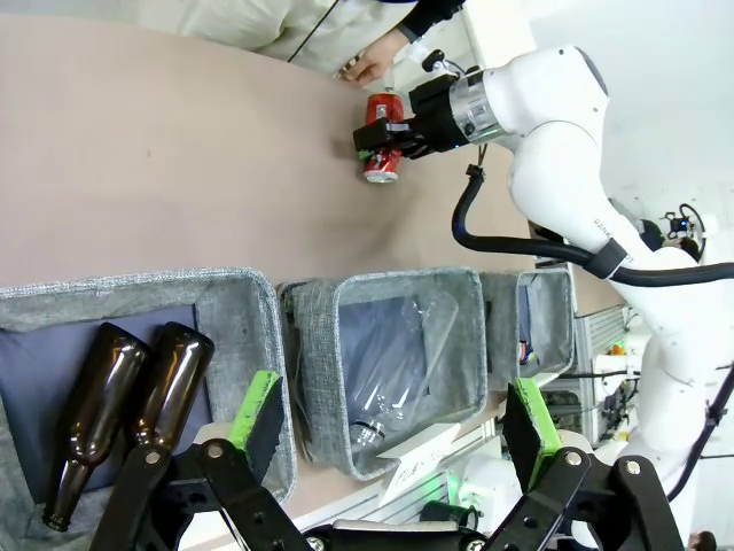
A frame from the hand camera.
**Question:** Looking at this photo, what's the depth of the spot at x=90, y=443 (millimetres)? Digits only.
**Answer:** 280

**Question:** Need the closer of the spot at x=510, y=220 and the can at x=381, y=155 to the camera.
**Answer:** can at x=381, y=155

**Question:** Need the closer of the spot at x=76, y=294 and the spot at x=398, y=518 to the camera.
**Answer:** spot at x=76, y=294

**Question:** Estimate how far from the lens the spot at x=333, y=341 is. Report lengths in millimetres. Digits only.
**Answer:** 403

